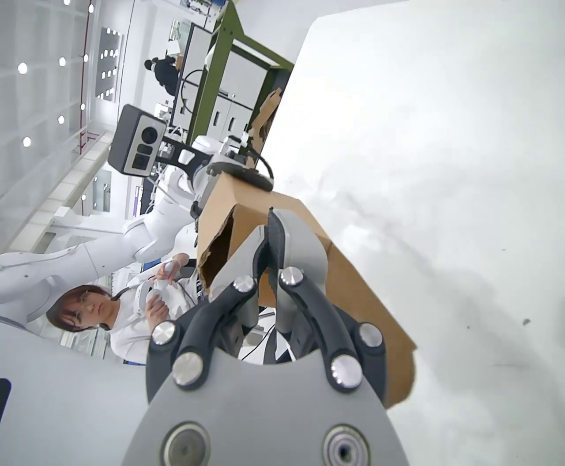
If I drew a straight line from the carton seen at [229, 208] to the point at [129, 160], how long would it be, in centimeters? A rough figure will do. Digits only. 15
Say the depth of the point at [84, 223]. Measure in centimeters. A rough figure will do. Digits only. 477
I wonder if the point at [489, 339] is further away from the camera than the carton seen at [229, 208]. Yes.
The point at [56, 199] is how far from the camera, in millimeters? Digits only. 4609
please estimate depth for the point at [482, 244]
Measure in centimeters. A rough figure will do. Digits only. 18
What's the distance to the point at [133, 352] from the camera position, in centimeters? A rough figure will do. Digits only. 94
